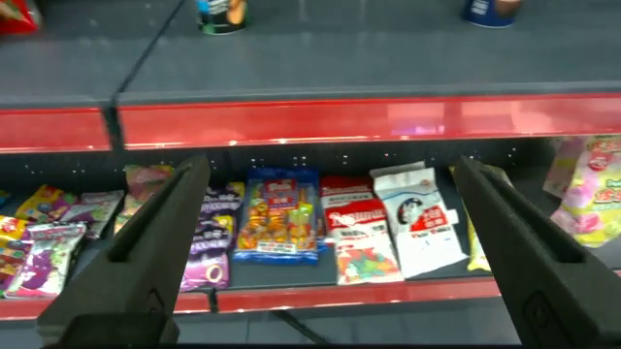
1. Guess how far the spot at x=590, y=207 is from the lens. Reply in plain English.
It's 59.6 centimetres away.
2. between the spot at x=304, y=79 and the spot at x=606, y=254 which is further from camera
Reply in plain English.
The spot at x=606, y=254 is deeper.
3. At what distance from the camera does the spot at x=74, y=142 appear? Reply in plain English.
Around 29.7 centimetres.
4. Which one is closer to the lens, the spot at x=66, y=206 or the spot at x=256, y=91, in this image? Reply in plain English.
The spot at x=256, y=91 sits closer.
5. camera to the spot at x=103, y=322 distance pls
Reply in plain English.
The depth is 6.2 centimetres.
